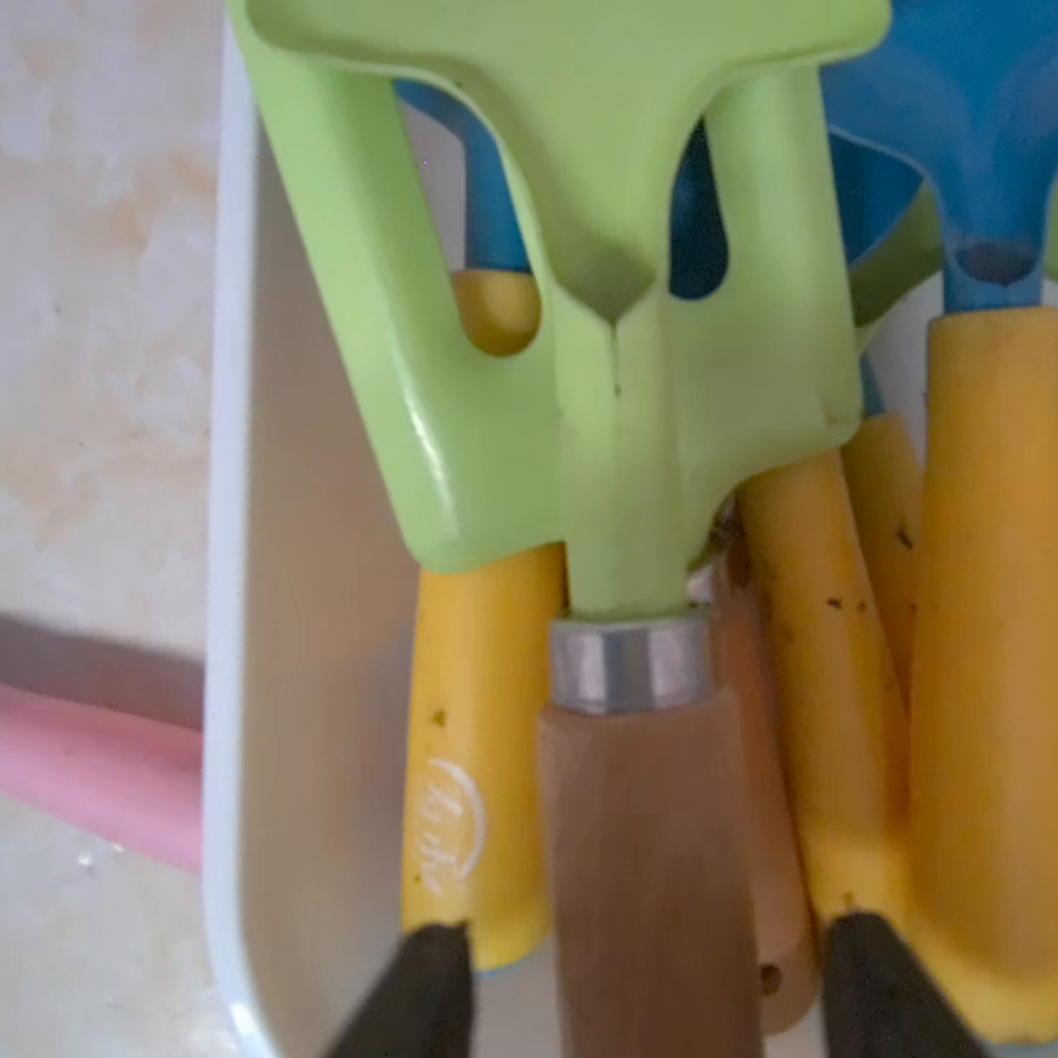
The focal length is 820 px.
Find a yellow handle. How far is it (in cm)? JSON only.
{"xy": [991, 797], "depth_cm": 11.6}
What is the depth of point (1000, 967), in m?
0.12
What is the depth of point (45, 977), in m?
0.18
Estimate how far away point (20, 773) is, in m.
0.16
